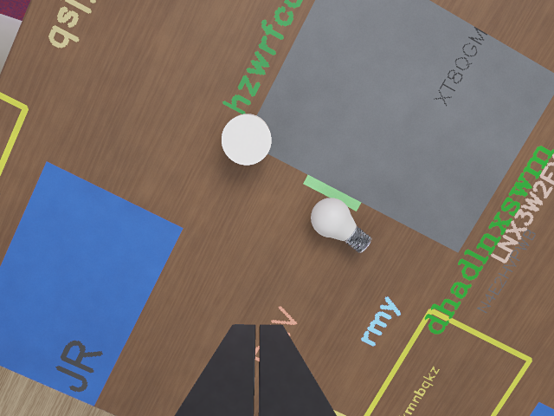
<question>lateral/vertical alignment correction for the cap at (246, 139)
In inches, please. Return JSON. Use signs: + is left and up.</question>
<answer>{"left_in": 0.3, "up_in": 1.8}</answer>
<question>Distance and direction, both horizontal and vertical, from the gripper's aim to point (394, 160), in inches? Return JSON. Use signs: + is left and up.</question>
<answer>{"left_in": -3.6, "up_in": 1.2}</answer>
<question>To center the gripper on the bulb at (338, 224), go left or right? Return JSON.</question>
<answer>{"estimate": "right"}</answer>
